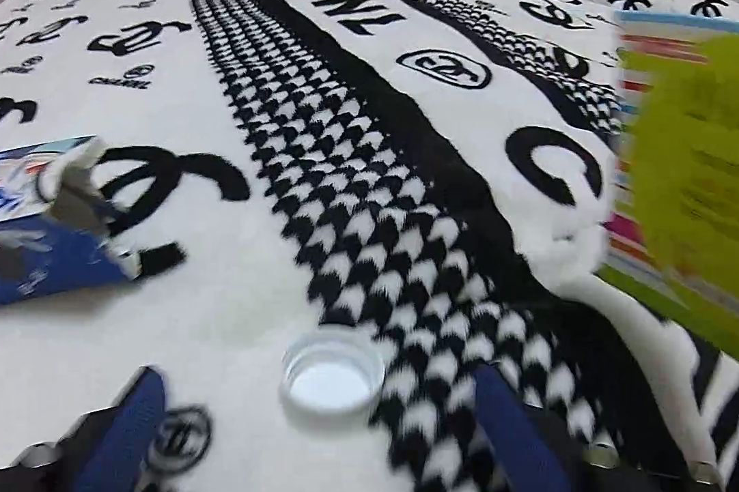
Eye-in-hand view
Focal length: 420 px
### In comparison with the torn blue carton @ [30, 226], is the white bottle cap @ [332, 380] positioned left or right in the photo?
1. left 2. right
2

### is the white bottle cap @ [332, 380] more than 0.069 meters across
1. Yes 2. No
2

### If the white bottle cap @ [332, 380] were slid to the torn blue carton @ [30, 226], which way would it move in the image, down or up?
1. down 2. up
2

